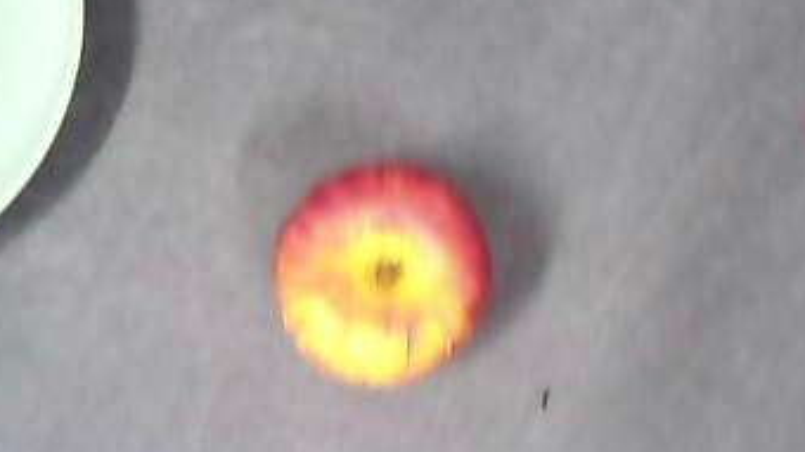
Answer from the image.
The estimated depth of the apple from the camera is 32.6 cm.
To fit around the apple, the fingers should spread 6.6 cm.
